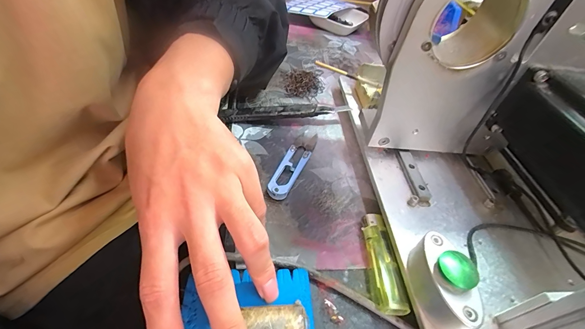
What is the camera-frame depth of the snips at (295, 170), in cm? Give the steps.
Edge pixels: (315, 134), (275, 200)
Physical size across the view ≈ 7.6 cm
Size in the image = √((315 − 275)² + (200 − 134)²) = 77 px
Focal length ≈ 290 px
Depth = focal length × physical size / size in the image = 290 × 7.6 / 77 = 28.6 cm
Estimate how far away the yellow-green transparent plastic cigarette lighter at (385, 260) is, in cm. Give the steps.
Edge pixels: (365, 214), (395, 316)
Physical size across the view ≈ 8.0 cm
Size in the image = √((395 − 365)² + (316 − 214)²) = 106 px
Depth = focal length × physical size / size in the image = 290 × 8.0 / 106 = 21.9 cm
